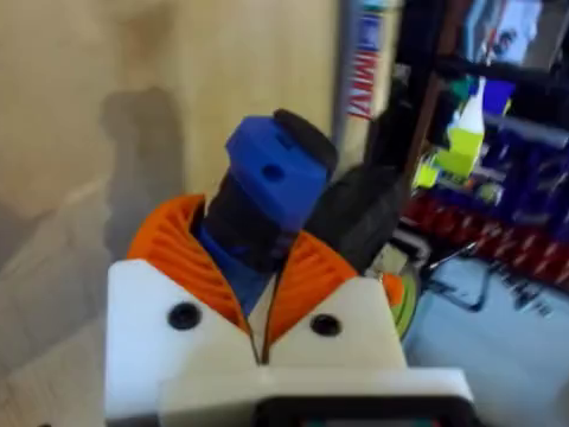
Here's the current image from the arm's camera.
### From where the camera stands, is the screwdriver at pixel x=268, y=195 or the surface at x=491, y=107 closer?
screwdriver at pixel x=268, y=195

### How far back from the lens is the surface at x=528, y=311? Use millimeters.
2973

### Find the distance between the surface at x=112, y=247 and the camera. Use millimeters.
212

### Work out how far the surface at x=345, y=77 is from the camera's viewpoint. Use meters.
0.375

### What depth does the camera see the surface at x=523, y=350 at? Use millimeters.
3114

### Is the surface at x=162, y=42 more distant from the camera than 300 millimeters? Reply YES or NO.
NO.

